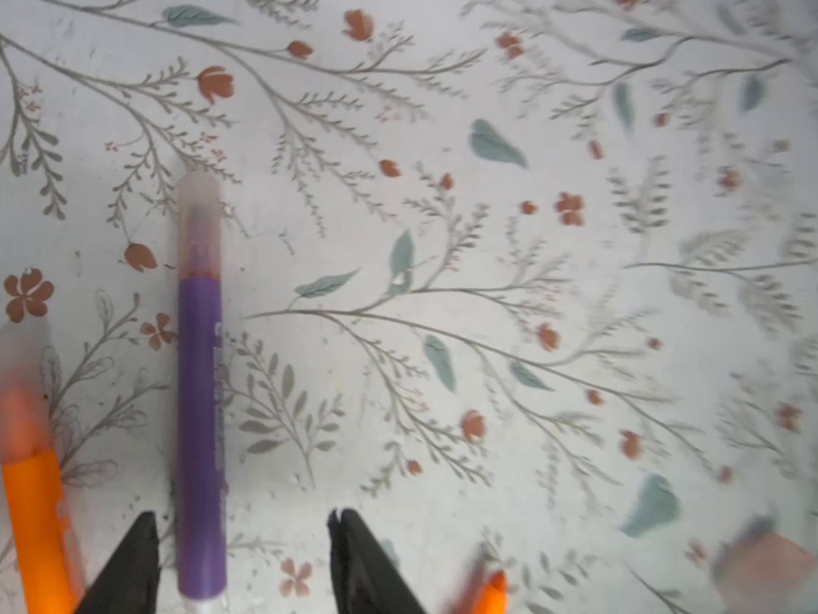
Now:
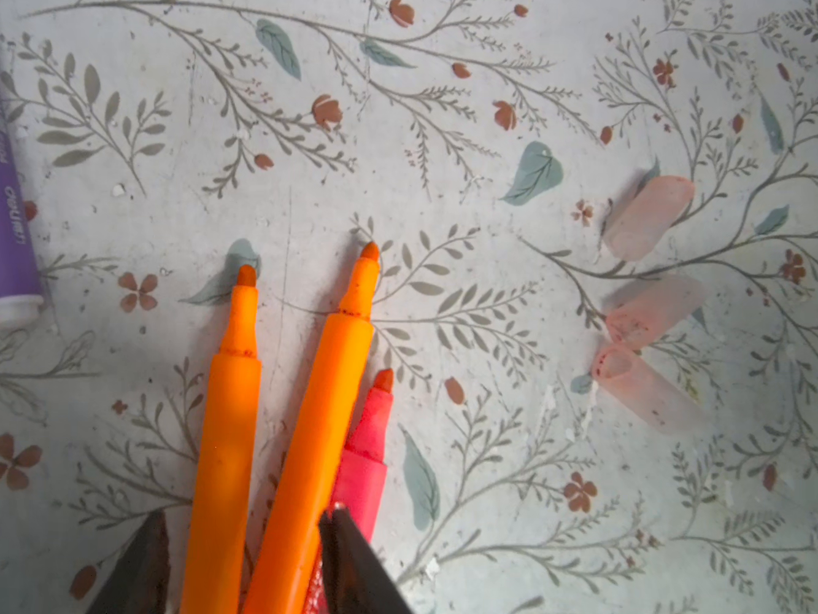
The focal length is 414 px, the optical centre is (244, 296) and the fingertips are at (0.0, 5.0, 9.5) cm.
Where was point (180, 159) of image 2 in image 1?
[347, 457]
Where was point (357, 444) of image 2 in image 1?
out of view
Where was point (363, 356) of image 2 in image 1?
out of view
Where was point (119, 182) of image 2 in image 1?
[295, 473]
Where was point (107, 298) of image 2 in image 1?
[270, 581]
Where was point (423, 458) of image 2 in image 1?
out of view
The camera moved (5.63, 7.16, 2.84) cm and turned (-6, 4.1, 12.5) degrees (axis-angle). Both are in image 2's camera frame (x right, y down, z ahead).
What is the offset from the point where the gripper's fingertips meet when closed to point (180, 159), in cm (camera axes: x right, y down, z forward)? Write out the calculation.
Match in image 1: (347, 457)
Lens distortion: small, but non-square pixels can throw off triangulation
Depth by eye ≈ 13.1 cm
Right of the camera ≈ -2.0 cm
Down from the camera ≈ -4.1 cm
Offset = (right, down, depth) − fingertips = (-2.0, -4.1, 13.1) − (0.0, 5.0, 9.5) = (-2.0, -9.1, 3.6) cm
Would closing now pinch that exact spot? no
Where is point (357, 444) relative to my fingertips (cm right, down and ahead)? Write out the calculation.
Match in image 1: out of view, so can't triangulate
Depth by eye ≈ 12.5 cm
Right of the camera ≈ 3.4 cm
Down from the camera ≈ 4.2 cm
Offset = (right, down, depth) − fingertips = (3.4, 4.2, 12.5) − (0.0, 5.0, 9.5) = (3.4, -0.8, 3.0) cm
Would closing now pinch that exact spot? no
